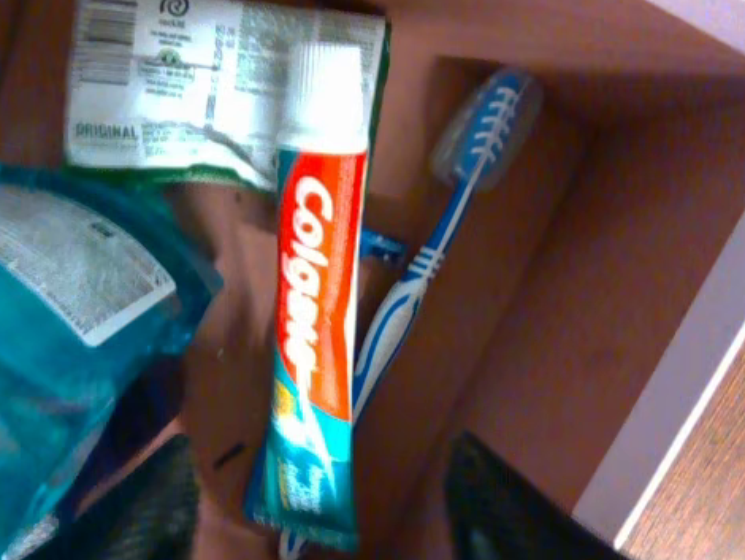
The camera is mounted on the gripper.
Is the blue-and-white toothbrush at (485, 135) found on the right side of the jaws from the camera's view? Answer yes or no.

Yes

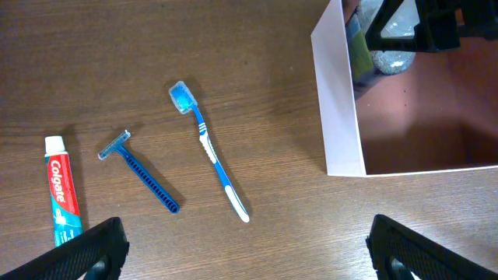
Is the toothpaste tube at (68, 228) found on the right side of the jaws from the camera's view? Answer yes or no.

No

